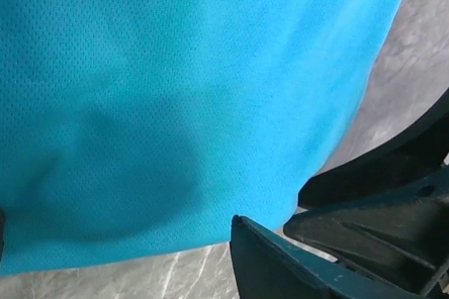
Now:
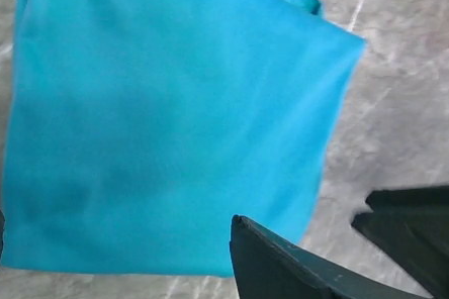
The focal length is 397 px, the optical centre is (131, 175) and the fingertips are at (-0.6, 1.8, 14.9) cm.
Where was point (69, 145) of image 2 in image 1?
[21, 98]
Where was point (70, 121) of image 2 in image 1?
[15, 56]
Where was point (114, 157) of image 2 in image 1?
[97, 103]
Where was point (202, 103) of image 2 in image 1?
out of view
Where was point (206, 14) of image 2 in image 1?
out of view
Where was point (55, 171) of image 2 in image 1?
[2, 142]
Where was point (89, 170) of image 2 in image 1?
[58, 130]
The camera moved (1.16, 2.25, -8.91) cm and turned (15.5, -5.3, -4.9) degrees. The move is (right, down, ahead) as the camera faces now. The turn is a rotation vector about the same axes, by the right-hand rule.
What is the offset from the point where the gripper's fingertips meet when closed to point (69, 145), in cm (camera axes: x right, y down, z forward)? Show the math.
In image 1: (21, 98)
Lens distortion: small
With the camera's turn undone = (21, 98) rotated by (-15.5, 5.3, 4.9) degrees = (64, 200)
Shift in y = 200 - 145 = 55 px
Pixels from centre = 200 - 175 = 25 px
Depth = (focal length * move down - pixels from centre * move ahead) / shift = (397 * 2.25 - 25 * (-8.91)) / 55 = (893.25 - (-222.75)) / 55 = 1116 / 55 = 20.3 cm
Right of the camera = (x - centre x) * depth / focal length = (69 - 131) * 20.3 / 397 = -3.2 cm
Down from the camera = (y - centre y) * depth / focal length = (145 - 175) * 20.3 / 397 = -1.5 cm
Offset = (right, down, depth) - fingertips = (-3.2, -1.5, 20.3) - (-0.6, 1.8, 14.9) = (-2.6, -3.3, 5.4) cm
Is that point where the fingertips would close? no
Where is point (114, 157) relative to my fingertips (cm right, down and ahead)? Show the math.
In image 1: (97, 103)
Lens distortion: small
With the camera's turn undone = (97, 103) rotated by (-15.5, 5.3, 4.9) degrees = (136, 210)
Shift in y = 210 - 157 = 53 px
Pixels from centre = 210 - 175 = 35 px
Depth = (focal length * move down - pixels from centre * move ahead) / shift = (397 * 2.25 - 35 * (-8.91)) / 53 = (893.25 - (-311.85)) / 53 = 1205.1 / 53 = 22.7 cm
Right of the camera = (x - centre x) * depth / focal length = (114 - 131) * 22.7 / 397 = -1.0 cm
Down from the camera = (y - centre y) * depth / focal length = (157 - 175) * 22.7 / 397 = -1.0 cm
Offset = (right, down, depth) - fingertips = (-1.0, -1.0, 22.7) - (-0.6, 1.8, 14.9) = (-0.4, -2.8, 7.8) cm
Is that point where the fingertips would close? no
